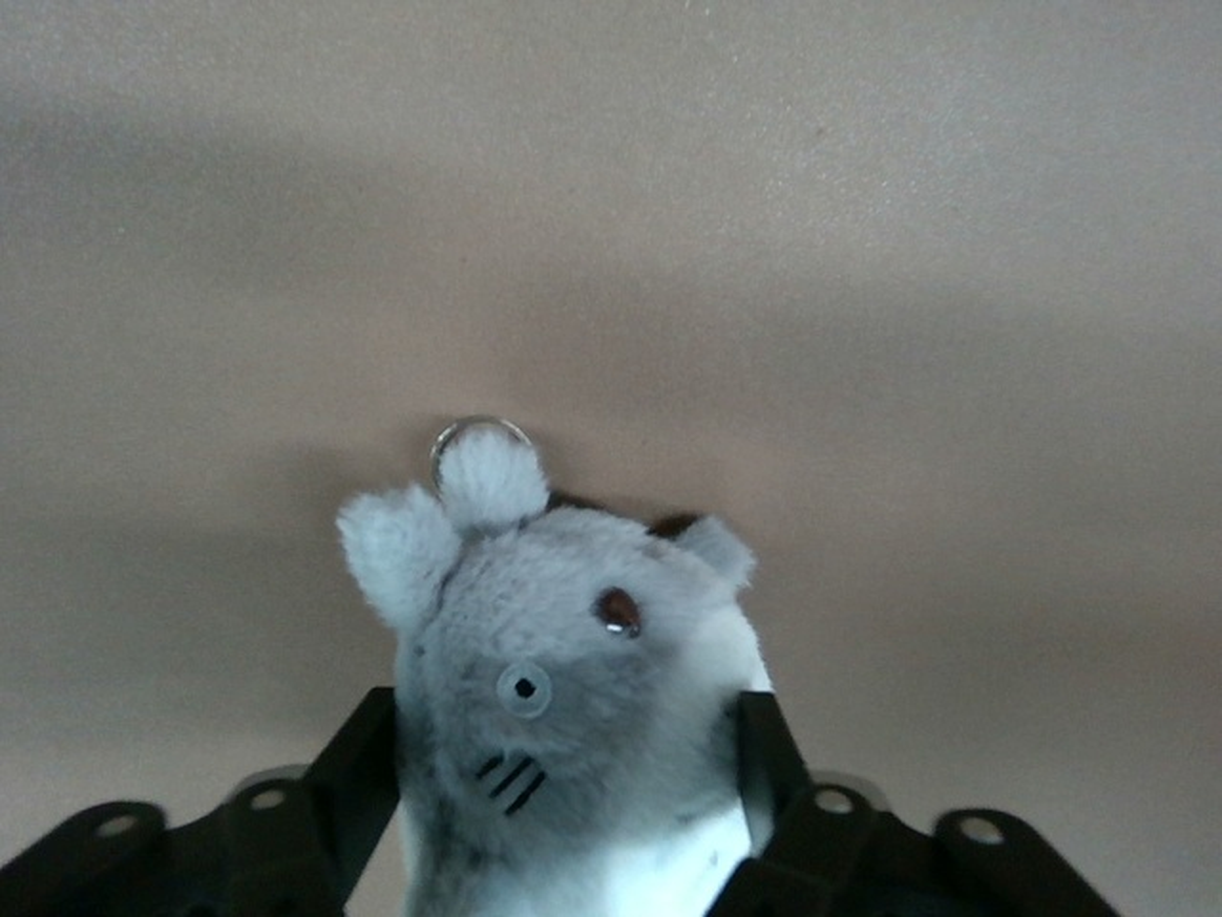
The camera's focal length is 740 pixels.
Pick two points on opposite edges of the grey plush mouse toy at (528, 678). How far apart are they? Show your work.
Actual size ≈ 7.4 cm
Edge pixels: (396, 695), (758, 650)
Apparent size = √((758 - 396)² + (695 - 650)²) = 365 px
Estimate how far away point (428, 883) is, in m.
0.13
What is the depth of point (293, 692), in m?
0.18
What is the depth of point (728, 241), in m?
0.16
